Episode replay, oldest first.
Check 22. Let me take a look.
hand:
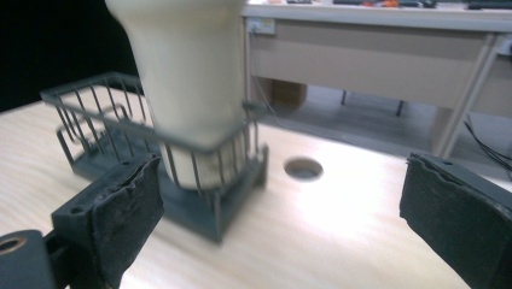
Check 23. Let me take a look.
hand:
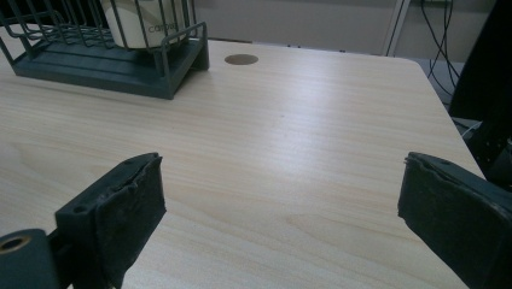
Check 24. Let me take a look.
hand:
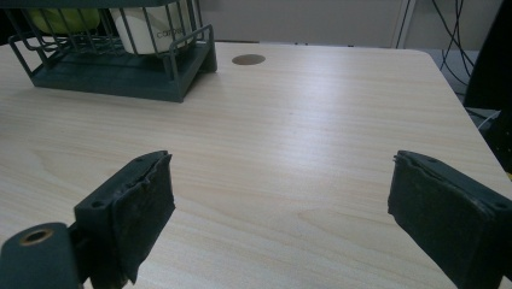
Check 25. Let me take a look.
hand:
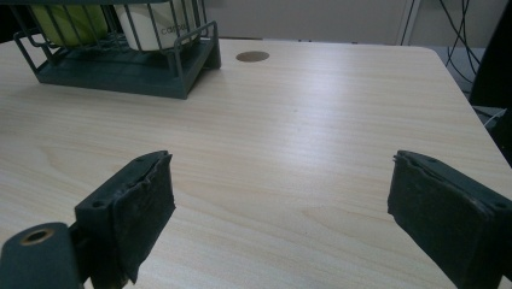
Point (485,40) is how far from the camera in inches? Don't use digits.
Forty-seven inches.

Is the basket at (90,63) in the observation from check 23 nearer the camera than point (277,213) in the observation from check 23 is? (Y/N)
N.

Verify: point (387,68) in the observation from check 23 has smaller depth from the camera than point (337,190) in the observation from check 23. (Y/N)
N.

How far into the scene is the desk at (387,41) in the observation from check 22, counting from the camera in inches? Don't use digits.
Fifty inches.

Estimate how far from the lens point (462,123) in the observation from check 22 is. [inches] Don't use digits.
Fifty inches.

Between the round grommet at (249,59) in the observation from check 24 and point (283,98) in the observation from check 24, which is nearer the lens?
Point (283,98) in the observation from check 24.

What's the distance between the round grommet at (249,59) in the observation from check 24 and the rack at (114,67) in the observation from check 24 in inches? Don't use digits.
Seven inches.

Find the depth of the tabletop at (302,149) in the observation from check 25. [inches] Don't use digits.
Eight inches.

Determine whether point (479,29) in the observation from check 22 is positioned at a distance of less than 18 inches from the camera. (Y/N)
N.

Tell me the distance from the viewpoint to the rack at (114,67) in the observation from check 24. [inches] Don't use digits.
Thirteen inches.

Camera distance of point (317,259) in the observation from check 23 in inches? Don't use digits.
Five inches.

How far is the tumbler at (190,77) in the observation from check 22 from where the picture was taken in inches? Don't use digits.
Seven inches.

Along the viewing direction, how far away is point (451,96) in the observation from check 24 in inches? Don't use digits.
Eleven inches.

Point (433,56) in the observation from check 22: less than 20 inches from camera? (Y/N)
N.

